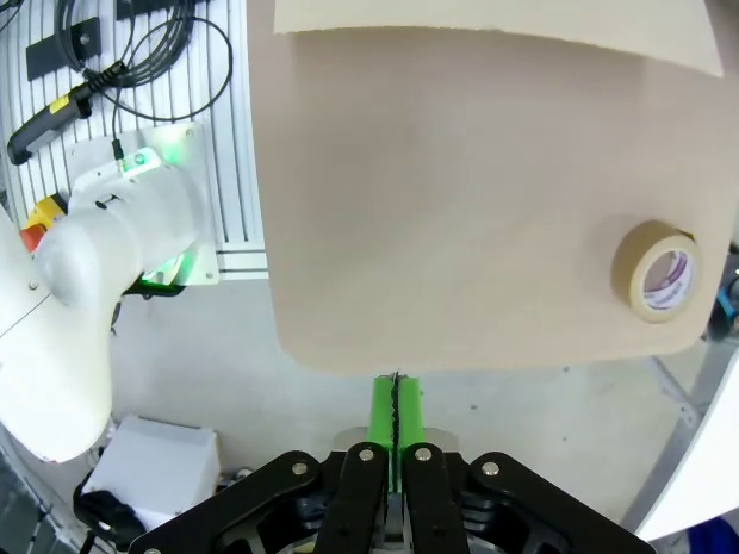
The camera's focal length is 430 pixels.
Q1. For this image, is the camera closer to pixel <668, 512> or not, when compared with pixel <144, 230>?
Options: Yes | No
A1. No

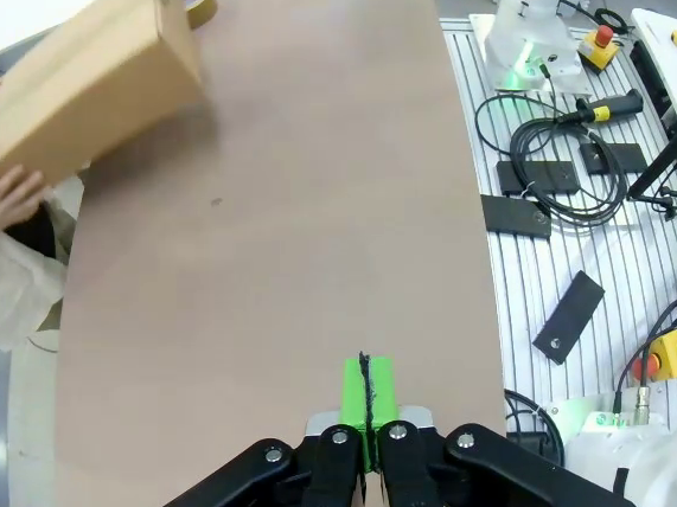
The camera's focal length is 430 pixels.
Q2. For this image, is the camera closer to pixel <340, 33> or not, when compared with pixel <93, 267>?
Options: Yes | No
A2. No

